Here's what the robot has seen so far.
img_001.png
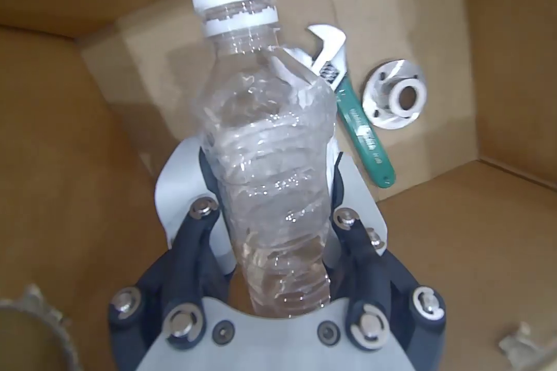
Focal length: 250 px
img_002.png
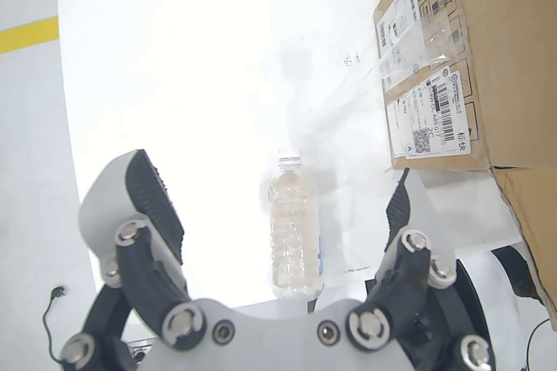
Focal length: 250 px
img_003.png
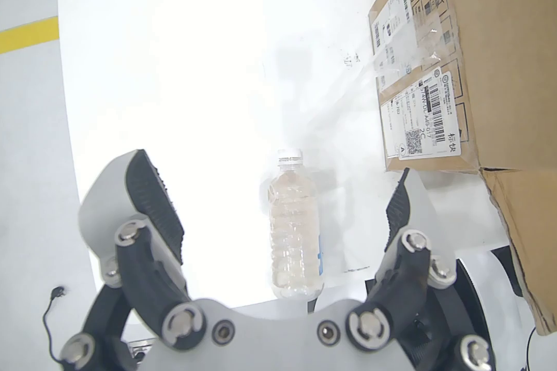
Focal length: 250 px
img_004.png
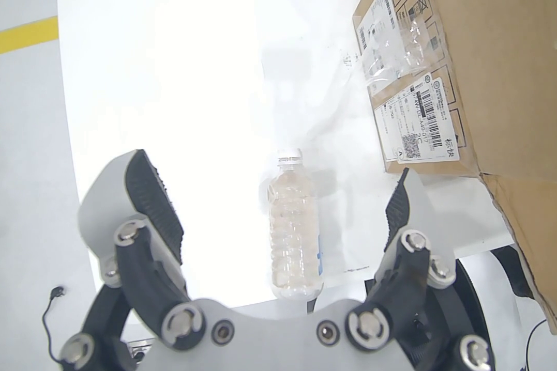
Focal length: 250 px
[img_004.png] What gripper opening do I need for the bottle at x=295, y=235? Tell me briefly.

Around 2.5 in, I'd say.

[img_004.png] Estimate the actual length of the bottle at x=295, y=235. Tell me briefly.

6.9 in, roughly.

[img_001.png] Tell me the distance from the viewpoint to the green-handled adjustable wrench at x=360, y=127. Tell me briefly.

The depth is 8.1 in.

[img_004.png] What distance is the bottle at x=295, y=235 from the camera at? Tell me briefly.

About 12.3 in from the camera.

